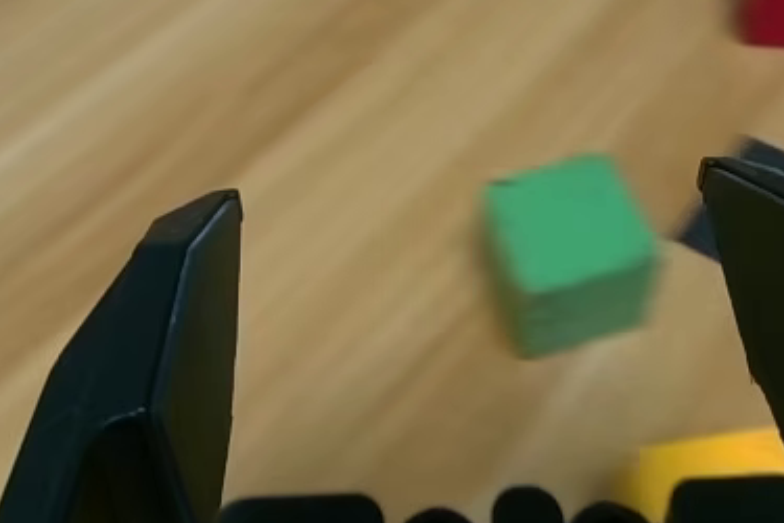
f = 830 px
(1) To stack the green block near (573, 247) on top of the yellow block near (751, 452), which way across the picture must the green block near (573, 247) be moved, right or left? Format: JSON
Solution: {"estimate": "right"}
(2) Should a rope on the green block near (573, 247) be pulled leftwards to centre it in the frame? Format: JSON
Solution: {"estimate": "yes"}
